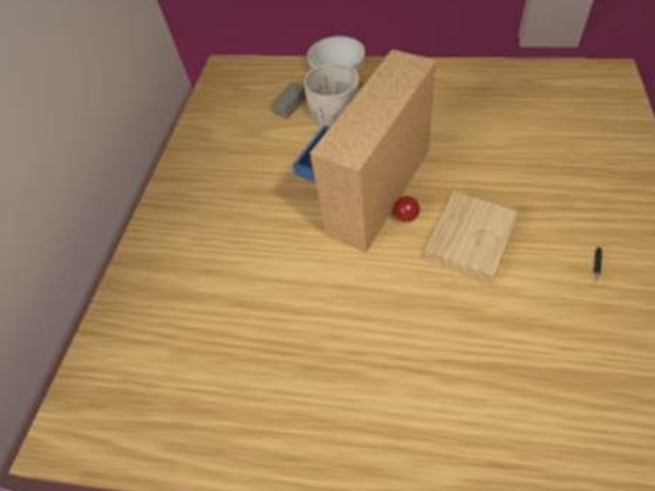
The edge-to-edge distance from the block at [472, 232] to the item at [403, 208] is 3 cm.
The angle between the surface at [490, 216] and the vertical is 90 deg.
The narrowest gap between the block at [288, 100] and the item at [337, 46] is 3 cm.
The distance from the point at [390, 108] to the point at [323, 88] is 30 cm.
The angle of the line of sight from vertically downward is 34 deg.
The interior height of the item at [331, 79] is 7 cm.
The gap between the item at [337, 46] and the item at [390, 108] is 16 cm.
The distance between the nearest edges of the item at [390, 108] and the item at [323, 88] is 8 cm.
